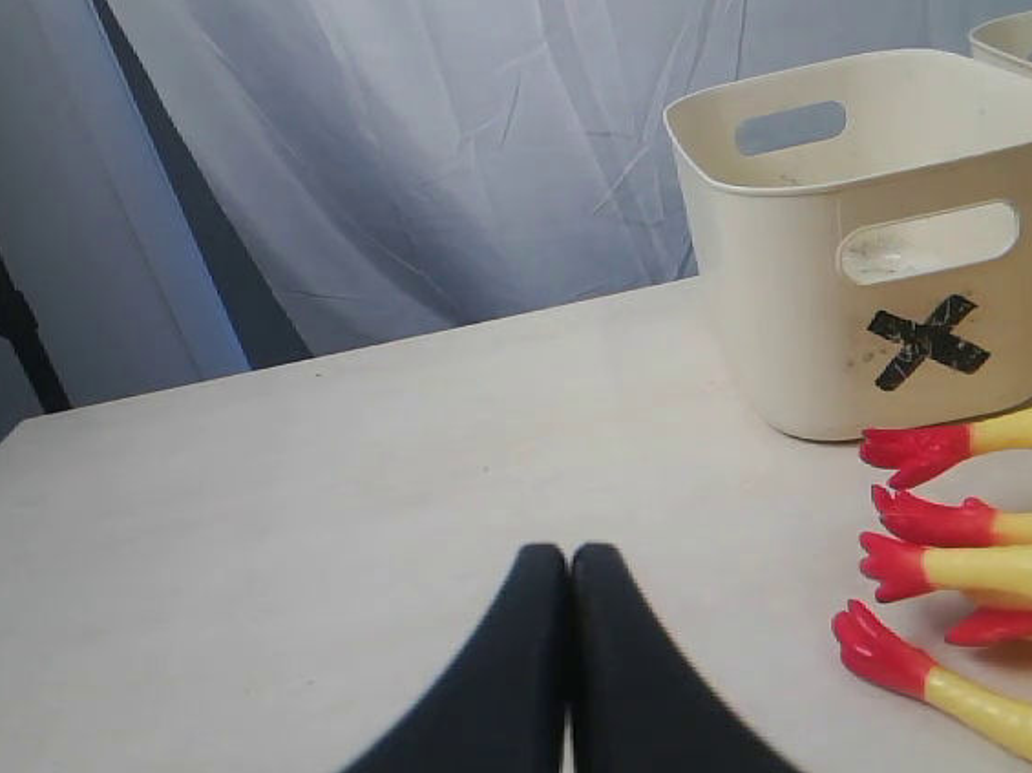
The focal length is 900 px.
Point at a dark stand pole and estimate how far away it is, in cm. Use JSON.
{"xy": [26, 348], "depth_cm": 78.5}
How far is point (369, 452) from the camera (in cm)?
56.1
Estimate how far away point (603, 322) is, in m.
0.660
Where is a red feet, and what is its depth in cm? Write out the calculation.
Location: (875, 653)
Endpoints: (864, 676), (896, 636)
Span in pixels = sqrt((896 - 864)**2 + (676 - 636)**2) = 51 px
Actual span ~ 1.9 cm
Distance from the camera = focal length * actual span / span in pixels = 900 * 1.9 / 51 = 33.5 cm
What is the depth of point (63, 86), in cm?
90.9
